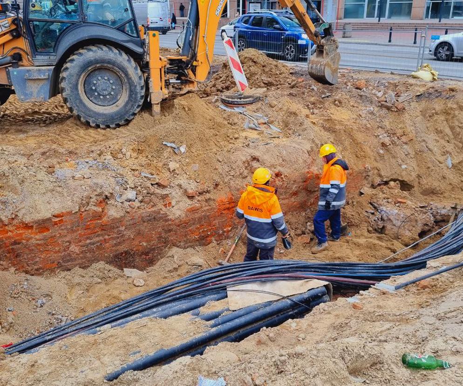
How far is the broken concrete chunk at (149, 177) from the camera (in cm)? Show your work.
Opposite edges: (141, 171), (157, 182)
Real span ~ 30.7 cm
Span in the image = sqrt((157 - 141)**2 + (182 - 171)**2) = 19 px
Focal length ~ 430 px
Distance from the camera = focal length * real span / span in the image = 430 * 30.7 / 19 = 694.8 cm
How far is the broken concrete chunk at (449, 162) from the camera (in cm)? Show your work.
Opposite edges: (447, 154), (451, 168)
Real span ~ 28.6 cm
Span in the image = sqrt((451 - 447)**2 + (168 - 154)**2) = 15 px
Distance from the camera = focal length * real span / span in the image = 430 * 28.6 / 15 = 819.9 cm
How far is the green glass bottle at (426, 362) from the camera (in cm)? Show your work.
Opposite edges: (401, 360), (450, 364)
Real span ~ 33.8 cm
Span in the image = sqrt((450 - 401)**2 + (364 - 360)**2) = 49 px
Distance from the camera = focal length * real span / span in the image = 430 * 33.8 / 49 = 296.6 cm
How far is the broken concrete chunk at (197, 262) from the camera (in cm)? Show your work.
Opposite edges: (186, 261), (205, 263)
Real span ~ 28.5 cm
Span in the image = sqrt((205 - 186)**2 + (263 - 261)**2) = 19 px
Distance from the camera = focal length * real span / span in the image = 430 * 28.5 / 19 = 645.0 cm
